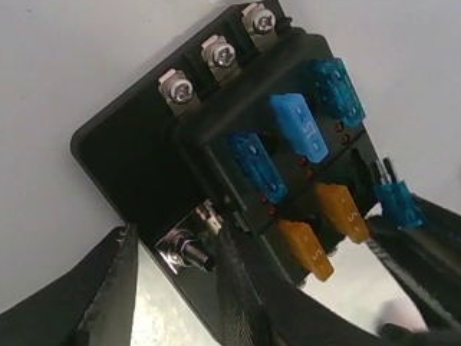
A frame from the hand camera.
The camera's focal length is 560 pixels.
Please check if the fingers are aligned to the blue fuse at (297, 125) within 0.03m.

No.

